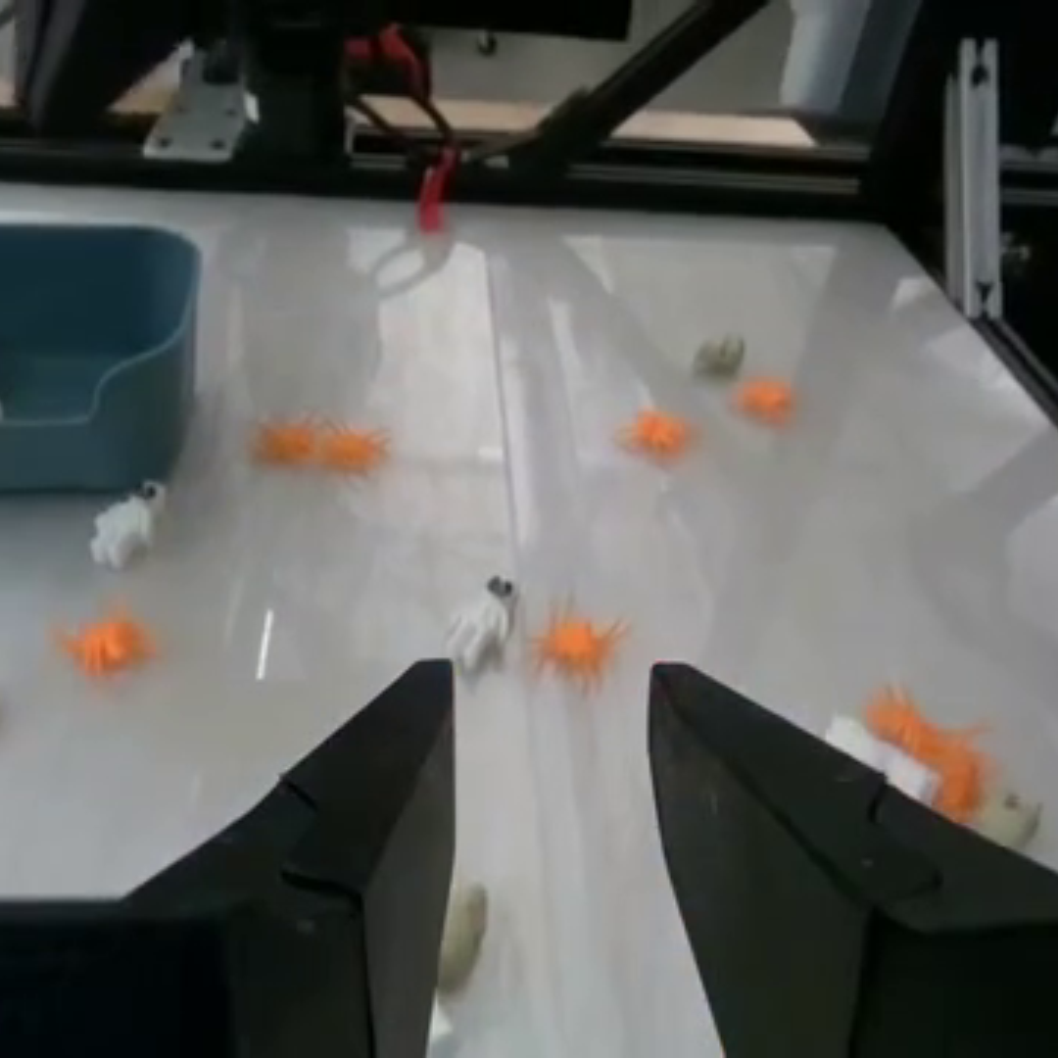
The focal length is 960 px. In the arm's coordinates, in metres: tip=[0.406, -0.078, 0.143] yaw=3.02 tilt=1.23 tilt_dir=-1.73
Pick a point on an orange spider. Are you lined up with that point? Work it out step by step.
Orange spider: at (571, 639)
Going straight down, the gripper lands: below the picture
Error right in the picture ~ 0.034 m
Error up in the picture ~ 0.145 m
Picture right, in the arm's axes = (cos(yaw), sin(yaw)) = (cos(3.02), sin(3.02)) = (-0.993, 0.121)
Picture up, in the arm's axes = (-sin(yaw), cos(yaw)) = (-0.121, -0.993)
Move = error right * picture right + error up * picture up = 0.034 * (-0.993, 0.121) + 0.145 * (-0.121, -0.993) = (-0.051, -0.140) m
Target = tip + move = (0.406, -0.078) + (-0.051, -0.140) = (0.355, -0.218) m
Distance to move = sqrt((-0.051)**2 + (-0.140)**2) = 0.149 m
Lined up (within 0.02 m)? 0.149 >= 0.02, so no
